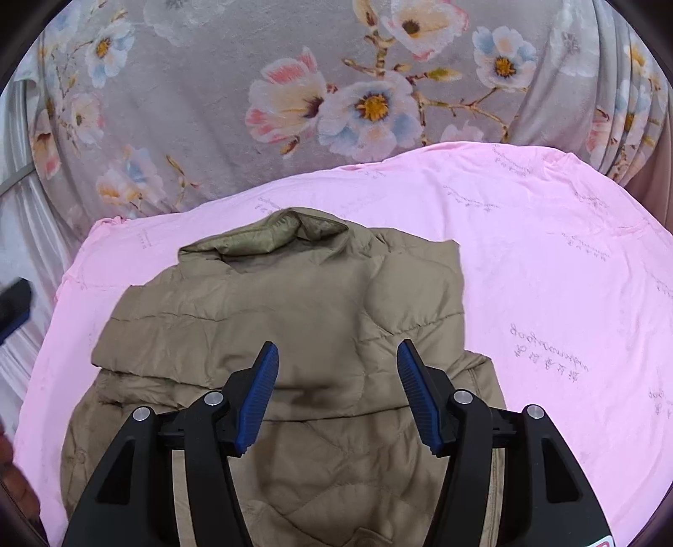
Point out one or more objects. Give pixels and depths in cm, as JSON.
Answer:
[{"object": "pink sheet", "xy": [547, 252], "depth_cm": 26.7}, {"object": "grey floral cloth", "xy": [210, 105], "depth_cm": 38.8}, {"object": "jacket", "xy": [294, 303], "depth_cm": 25.0}]

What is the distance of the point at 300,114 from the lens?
0.44 metres

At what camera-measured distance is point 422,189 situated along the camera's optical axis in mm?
425

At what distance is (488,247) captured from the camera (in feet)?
0.97

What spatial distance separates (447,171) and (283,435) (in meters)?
0.51

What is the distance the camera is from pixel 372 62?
351 mm

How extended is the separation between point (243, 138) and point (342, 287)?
422 mm

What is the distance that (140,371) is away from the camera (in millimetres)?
225

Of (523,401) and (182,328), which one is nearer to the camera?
(523,401)

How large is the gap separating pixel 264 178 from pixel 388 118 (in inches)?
12.05

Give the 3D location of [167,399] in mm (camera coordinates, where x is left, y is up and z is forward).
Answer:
(155, -107, 181)

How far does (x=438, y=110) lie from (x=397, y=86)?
0.10 meters

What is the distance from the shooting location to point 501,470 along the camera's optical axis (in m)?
0.11

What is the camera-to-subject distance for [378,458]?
135mm

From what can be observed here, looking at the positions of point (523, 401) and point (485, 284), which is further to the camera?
point (485, 284)

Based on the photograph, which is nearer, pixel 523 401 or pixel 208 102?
pixel 523 401

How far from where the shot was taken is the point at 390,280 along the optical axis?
0.847ft

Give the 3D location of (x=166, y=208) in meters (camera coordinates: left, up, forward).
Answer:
(0.472, 0.201, 0.582)
